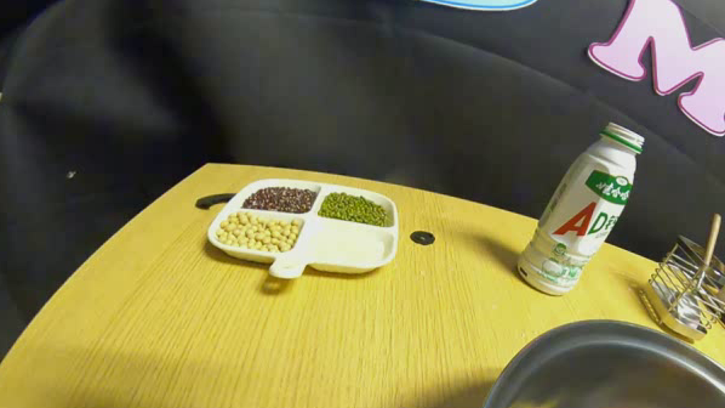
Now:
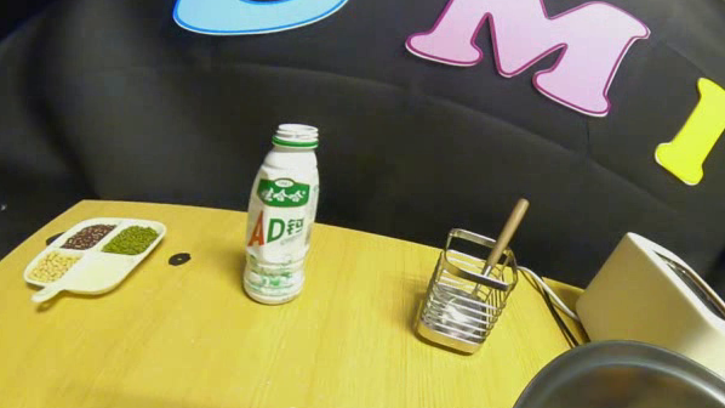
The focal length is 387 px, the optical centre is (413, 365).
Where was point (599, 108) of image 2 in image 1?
[720, 129]
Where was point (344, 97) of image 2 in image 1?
[528, 89]
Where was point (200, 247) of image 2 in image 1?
[434, 226]
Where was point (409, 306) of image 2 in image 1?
[638, 301]
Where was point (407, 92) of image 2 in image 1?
[582, 95]
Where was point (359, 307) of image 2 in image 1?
[614, 301]
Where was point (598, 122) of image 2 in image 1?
[717, 140]
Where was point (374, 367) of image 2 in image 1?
hidden
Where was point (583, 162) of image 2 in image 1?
[703, 172]
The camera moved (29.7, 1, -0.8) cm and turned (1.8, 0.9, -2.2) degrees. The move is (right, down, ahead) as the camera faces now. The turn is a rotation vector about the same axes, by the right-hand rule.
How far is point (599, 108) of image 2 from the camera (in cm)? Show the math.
In image 1: (720, 129)
Lens distortion: too large to triangulate
Depth by eye ~ 47.9 cm
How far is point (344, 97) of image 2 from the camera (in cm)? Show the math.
In image 1: (528, 89)
Lens distortion: too large to triangulate
Depth by eye ~ 46.5 cm
